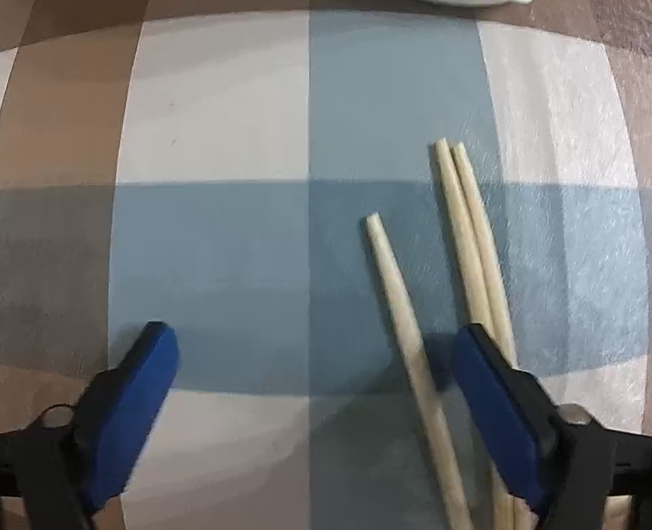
(1) Depth of the checked tablecloth seen at <213, 113> from the viewer in m? A rough figure will do. Leave out the unit.
Solution: 0.12
(2) what is distance of the point at <604, 148> to the camera
[m] A rough figure will do. Leave out the unit.
Solution: 0.13
(3) Distance of the point at <327, 284> from the lens in m? A rough figure will do. Leave out the unit.
Solution: 0.12
(4) What's the camera's distance to the point at <411, 0> in m? A rough figure will do. Leave out the unit.
Solution: 0.13
